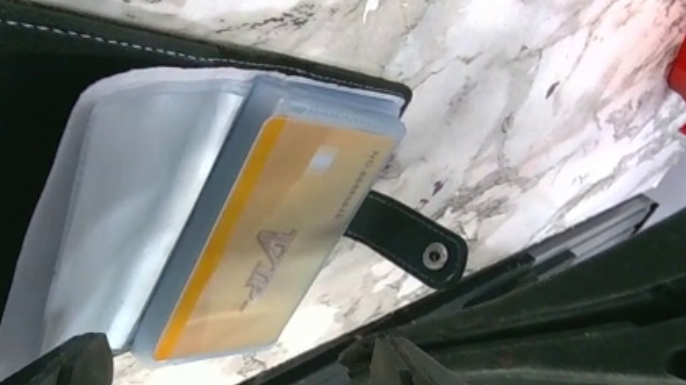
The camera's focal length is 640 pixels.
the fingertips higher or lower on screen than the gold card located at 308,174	Lower.
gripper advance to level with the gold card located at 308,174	5.3 cm.
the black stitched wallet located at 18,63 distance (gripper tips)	7.6 cm.
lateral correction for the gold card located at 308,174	1.8 cm right.
